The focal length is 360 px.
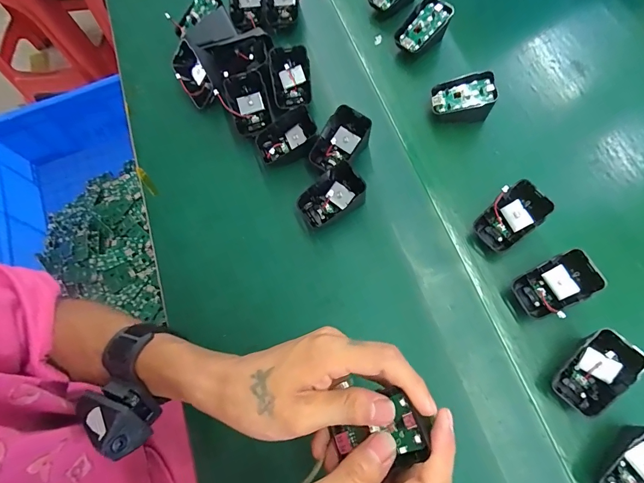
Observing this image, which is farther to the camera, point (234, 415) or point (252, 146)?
point (252, 146)

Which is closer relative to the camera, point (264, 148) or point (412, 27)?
point (264, 148)

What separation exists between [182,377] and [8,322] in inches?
5.86

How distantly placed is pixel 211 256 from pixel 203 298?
0.147 ft

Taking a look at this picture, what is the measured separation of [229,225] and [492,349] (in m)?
0.29

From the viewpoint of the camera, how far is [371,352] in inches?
8.20

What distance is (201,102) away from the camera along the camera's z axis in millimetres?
454

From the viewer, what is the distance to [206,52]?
45.2cm

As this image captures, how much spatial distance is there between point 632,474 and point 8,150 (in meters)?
1.20

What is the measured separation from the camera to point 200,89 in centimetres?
45.5

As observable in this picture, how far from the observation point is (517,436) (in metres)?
0.29

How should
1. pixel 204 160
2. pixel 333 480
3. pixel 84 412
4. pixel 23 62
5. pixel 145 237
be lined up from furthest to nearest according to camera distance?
pixel 23 62
pixel 145 237
pixel 204 160
pixel 84 412
pixel 333 480

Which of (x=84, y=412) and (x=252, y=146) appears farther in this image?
(x=252, y=146)

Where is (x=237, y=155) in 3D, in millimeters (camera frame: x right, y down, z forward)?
(-93, -95, 418)

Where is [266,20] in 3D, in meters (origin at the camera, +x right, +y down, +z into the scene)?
(-0.069, -0.279, 0.479)

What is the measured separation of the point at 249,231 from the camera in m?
0.39

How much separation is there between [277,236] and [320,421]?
208mm

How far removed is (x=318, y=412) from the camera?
0.21 m

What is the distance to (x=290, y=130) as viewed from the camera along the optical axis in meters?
0.41

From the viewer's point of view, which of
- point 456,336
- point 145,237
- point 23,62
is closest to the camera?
point 456,336

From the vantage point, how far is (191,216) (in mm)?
410

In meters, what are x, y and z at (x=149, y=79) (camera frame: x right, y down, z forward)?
(-0.224, -0.211, 0.503)

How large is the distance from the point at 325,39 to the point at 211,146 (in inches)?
7.76
